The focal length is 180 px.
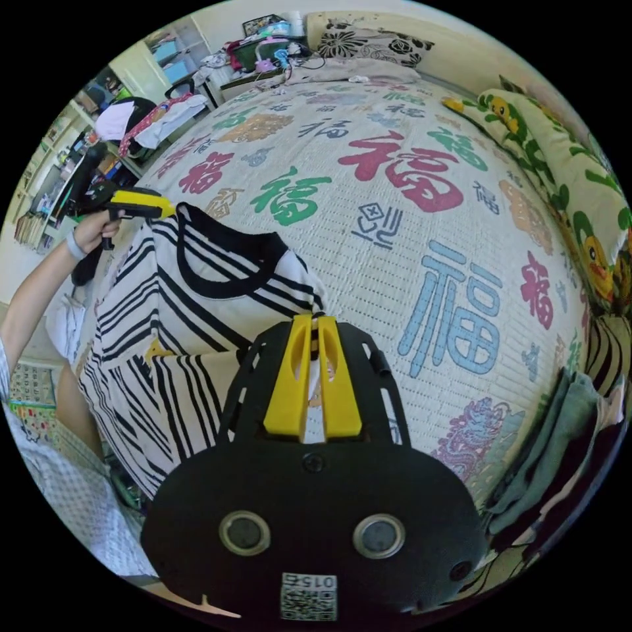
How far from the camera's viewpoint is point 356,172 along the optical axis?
0.215 meters

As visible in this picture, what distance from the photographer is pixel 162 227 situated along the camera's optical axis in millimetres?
250

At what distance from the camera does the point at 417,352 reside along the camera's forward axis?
169 mm

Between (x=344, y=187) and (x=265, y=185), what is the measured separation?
119 millimetres

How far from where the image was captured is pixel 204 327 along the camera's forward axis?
0.204 metres

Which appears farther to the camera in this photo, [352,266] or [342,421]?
[352,266]

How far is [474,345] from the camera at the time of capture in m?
0.159

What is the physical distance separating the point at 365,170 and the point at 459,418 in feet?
1.129

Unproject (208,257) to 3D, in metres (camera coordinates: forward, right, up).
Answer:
(0.219, -0.148, 0.088)

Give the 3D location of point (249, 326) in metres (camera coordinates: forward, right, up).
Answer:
(0.196, -0.075, -0.005)

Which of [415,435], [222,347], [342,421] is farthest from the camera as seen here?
[222,347]

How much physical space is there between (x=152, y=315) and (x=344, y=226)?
0.303 meters

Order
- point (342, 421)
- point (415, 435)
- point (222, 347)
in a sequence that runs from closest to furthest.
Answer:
1. point (342, 421)
2. point (415, 435)
3. point (222, 347)

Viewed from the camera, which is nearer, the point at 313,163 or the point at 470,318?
the point at 470,318

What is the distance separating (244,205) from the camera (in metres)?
0.227

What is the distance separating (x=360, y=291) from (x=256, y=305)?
114 millimetres

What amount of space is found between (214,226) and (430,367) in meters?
0.327

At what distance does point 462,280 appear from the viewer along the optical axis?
17.3 centimetres

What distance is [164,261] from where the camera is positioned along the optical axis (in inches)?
9.24

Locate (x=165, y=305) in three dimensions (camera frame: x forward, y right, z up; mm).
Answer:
(220, -224, 25)

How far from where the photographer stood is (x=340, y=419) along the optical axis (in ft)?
0.202

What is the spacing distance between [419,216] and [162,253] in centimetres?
40.1

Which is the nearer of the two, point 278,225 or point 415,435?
point 415,435
